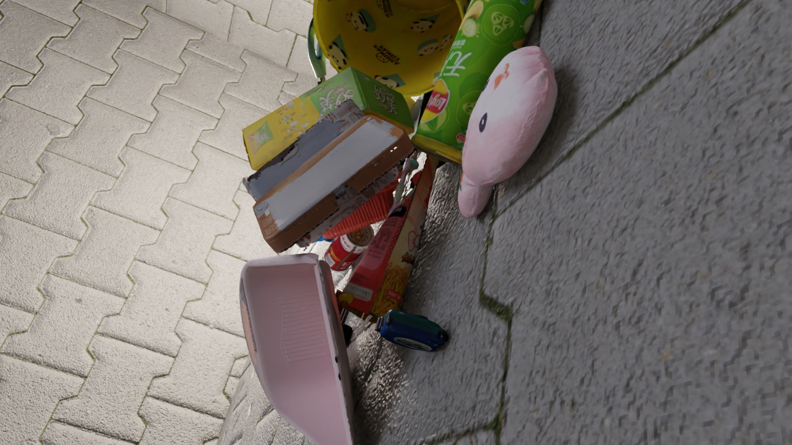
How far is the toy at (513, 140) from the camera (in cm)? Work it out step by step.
Edges: (543, 52), (462, 215)
Real size ≈ 15.9 cm
Size in pixels = √((543 − 462)² + (215 − 52)²) = 182 px
Focal length ≈ 570 px
Distance = focal length × real size ÷ size in pixels = 570 × 15.9 ÷ 182 = 49.8 cm
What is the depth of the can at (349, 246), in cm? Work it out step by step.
Edges: (370, 226), (329, 266)
Real size ≈ 9.9 cm
Size in pixels = √((370 − 329)² + (266 − 226)²) = 57 px
Distance = focal length × real size ÷ size in pixels = 570 × 9.9 ÷ 57 = 99.0 cm
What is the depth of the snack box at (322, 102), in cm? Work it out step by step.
Edges: (242, 134), (403, 96)
Real size ≈ 25.0 cm
Size in pixels = √((403 − 242)² + (134 − 96)²) = 165 px
Distance = focal length × real size ÷ size in pixels = 570 × 25.0 ÷ 165 = 86.4 cm
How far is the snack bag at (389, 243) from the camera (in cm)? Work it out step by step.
Edges: (438, 161), (341, 306)
Real size ≈ 20.6 cm
Size in pixels = √((438 − 341)² + (306 − 161)²) = 174 px
Distance = focal length × real size ÷ size in pixels = 570 × 20.6 ÷ 174 = 67.5 cm
